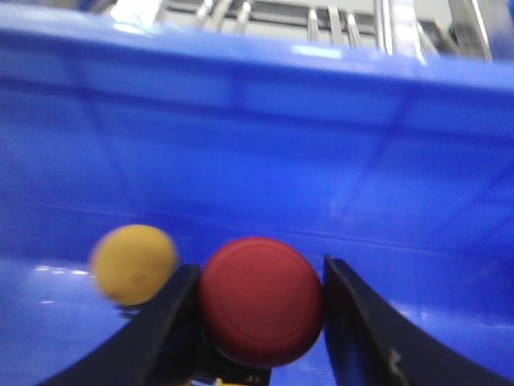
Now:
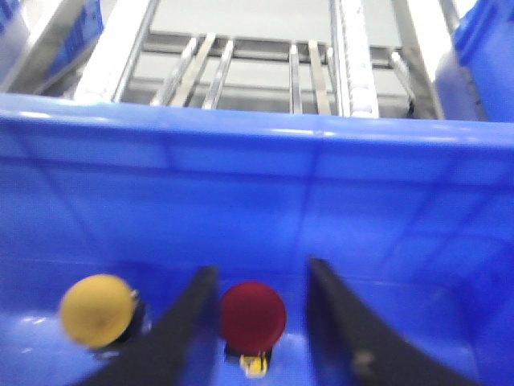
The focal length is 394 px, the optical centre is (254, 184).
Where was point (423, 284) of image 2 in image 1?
[472, 256]
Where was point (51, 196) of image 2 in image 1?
[90, 134]
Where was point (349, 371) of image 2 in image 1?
on the gripper
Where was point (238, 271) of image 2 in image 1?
[277, 231]
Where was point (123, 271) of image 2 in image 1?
[154, 223]
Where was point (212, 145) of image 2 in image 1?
[290, 82]
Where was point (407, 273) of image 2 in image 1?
[460, 243]
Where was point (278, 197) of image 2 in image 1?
[348, 150]
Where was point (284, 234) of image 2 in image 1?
[341, 193]
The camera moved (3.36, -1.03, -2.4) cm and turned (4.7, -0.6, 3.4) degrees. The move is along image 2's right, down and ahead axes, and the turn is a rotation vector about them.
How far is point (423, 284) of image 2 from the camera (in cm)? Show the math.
Match in image 1: (472, 256)
Lens distortion: small
With the camera's turn undone = (472, 256) rotated by (-4.7, 0.6, -3.4) degrees = (486, 277)
Shift in x = 486 - 423 = 63 px
Pixels from centre = 486 - 254 = 232 px
Depth = (focal length × move right - pixels from centre × move ahead) / shift = (394 × 3.36 - 232 × (-2.4)) / 63 = (1323.84 - (-556.8)) / 63 = 1880.64 / 63 = 29.9 cm
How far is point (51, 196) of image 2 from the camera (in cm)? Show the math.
Match in image 1: (90, 134)
Lens distortion: small
With the camera's turn undone = (90, 134) rotated by (-4.7, 0.6, -3.4) degrees = (94, 176)
Shift in x = 94 - 51 = 43 px
Pixels from centre = 94 - 254 = -160 px
Depth = (focal length × move right - pixels from centre × move ahead) / shift = (394 × 3.36 - (-160) × (-2.4)) / 43 = (1323.84 - 384) / 43 = 939.84 / 43 = 21.9 cm
